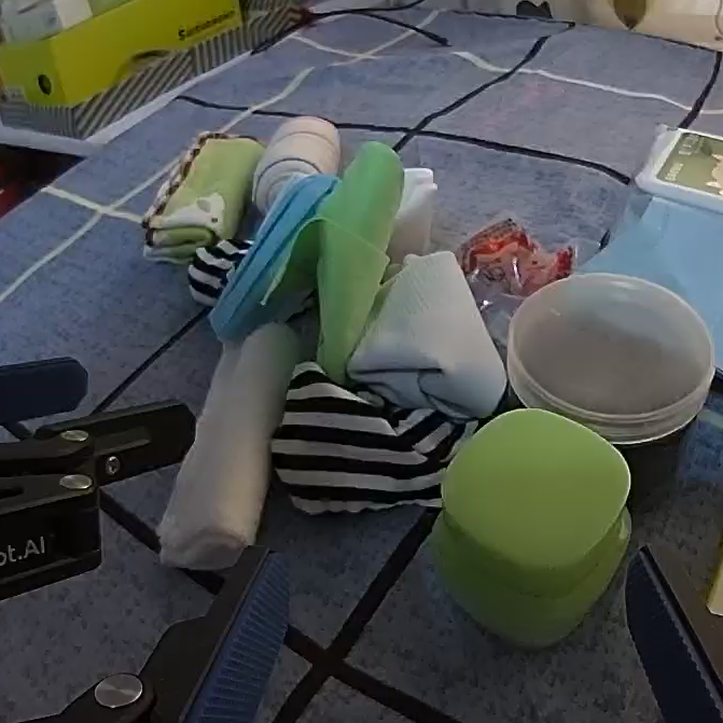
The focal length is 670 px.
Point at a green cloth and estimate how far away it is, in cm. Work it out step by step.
Location: (337, 253)
Edge pixels: (295, 237), (384, 272)
Size in the image = sqrt((384 - 295)^2 + (272 - 237)^2) = 96 px
Real size: about 3.5 cm
Distance from the camera = focal length * real size / size in the image = 670 * 3.5 / 96 = 24.4 cm
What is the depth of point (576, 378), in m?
0.206
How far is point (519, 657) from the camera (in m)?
0.201
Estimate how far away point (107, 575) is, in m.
0.224
